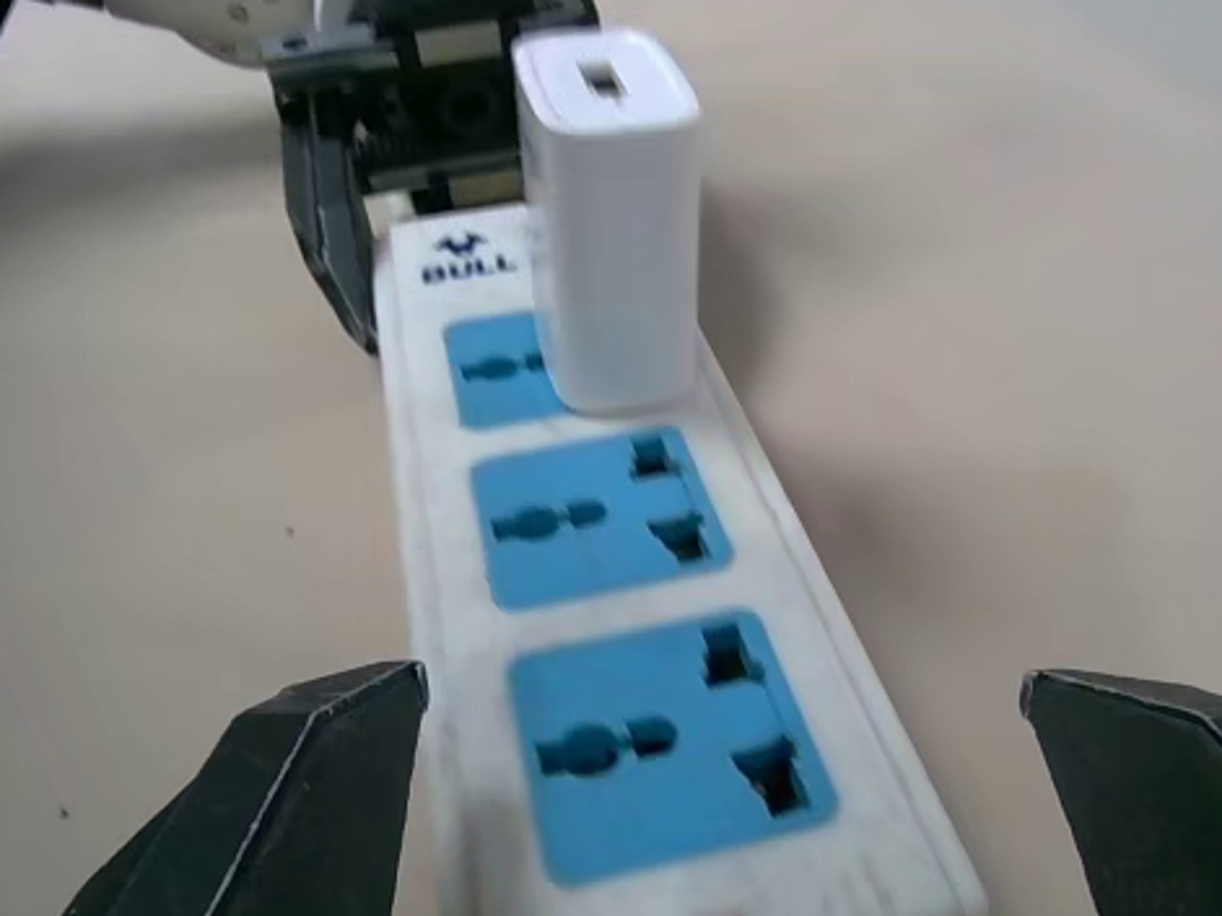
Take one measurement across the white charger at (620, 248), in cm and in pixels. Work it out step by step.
Actual span: about 5.6 cm
Edge pixels: (601, 31), (635, 408)
Apparent span = sqrt((635 - 601)^2 + (408 - 31)^2) = 379 px
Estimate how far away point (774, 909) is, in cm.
10.5
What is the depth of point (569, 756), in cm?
12.2
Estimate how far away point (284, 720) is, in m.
0.079
